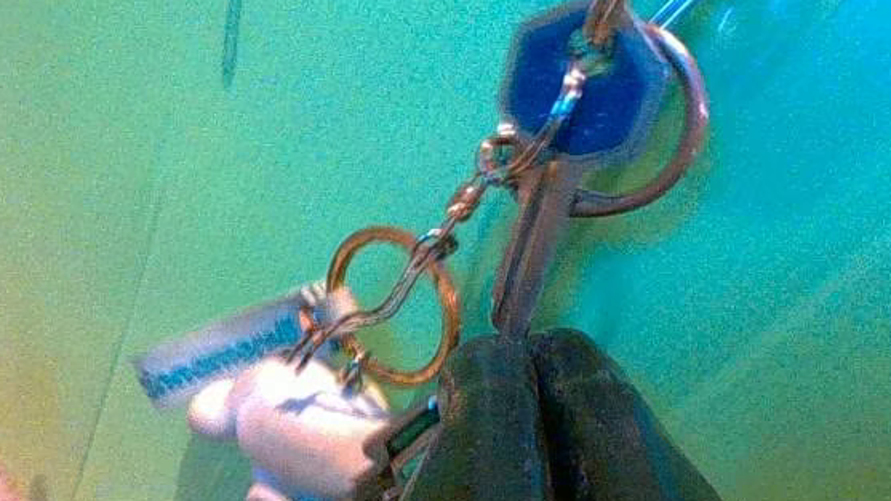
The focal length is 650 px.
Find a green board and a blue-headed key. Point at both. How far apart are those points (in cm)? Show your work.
Green board: pixel (794, 306), depth ≈ 8.6 cm
Blue-headed key: pixel (592, 68), depth ≈ 8.7 cm
Difference across the image ≈ 4.2 cm
Depth difference = 8.7 − 8.6 = 0.1 cm
Straight-line distance = √(difference across the image² + depth difference²) = √(4.2² + 0.1²) = 4.2 cm
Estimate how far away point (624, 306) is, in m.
0.099
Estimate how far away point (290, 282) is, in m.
0.139
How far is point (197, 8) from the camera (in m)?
0.140
